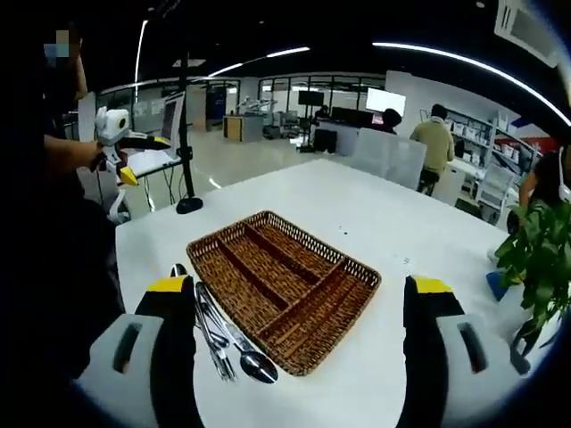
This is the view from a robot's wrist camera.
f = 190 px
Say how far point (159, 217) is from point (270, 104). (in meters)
5.853

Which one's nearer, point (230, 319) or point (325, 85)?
point (230, 319)

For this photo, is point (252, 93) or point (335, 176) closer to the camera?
point (335, 176)

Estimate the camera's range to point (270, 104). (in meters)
5.494

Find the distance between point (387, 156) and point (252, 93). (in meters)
6.057

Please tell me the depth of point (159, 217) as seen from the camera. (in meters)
0.535

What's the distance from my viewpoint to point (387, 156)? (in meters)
1.034

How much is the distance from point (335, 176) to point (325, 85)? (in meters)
5.169

